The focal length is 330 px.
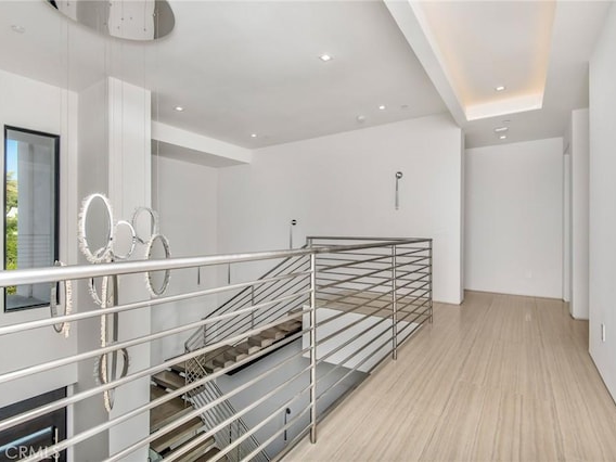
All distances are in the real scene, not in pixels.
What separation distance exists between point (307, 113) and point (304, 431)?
4.28 meters

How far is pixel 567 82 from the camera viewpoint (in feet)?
10.3

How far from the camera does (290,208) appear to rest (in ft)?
21.4

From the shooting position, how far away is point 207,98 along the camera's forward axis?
4463mm

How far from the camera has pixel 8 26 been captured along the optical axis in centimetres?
301

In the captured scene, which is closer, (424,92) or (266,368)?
(424,92)

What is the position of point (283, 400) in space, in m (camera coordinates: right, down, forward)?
(-0.42, 2.99, 5.76)

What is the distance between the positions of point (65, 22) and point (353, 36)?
8.36 ft

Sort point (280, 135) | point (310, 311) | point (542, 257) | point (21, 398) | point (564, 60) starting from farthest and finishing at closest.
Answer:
point (280, 135)
point (542, 257)
point (21, 398)
point (564, 60)
point (310, 311)

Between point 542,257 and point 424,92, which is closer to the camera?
point 424,92

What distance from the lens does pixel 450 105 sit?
3.81m

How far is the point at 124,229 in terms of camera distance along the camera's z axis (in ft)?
13.3

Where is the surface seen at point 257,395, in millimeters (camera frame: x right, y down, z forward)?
(-914, 3007, 6008)

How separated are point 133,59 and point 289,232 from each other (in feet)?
12.6

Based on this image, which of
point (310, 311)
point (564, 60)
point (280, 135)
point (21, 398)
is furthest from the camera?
point (280, 135)

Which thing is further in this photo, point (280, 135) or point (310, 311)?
point (280, 135)

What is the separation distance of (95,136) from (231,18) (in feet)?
7.78

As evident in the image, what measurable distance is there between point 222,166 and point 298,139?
6.95 feet

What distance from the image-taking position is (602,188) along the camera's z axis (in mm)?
2279

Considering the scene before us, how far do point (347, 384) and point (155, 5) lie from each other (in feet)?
17.2

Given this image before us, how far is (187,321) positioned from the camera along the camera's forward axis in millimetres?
6825

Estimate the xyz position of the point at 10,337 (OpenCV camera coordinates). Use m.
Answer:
(-3.30, 1.19, 3.74)

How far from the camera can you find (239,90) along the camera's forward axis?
420 cm
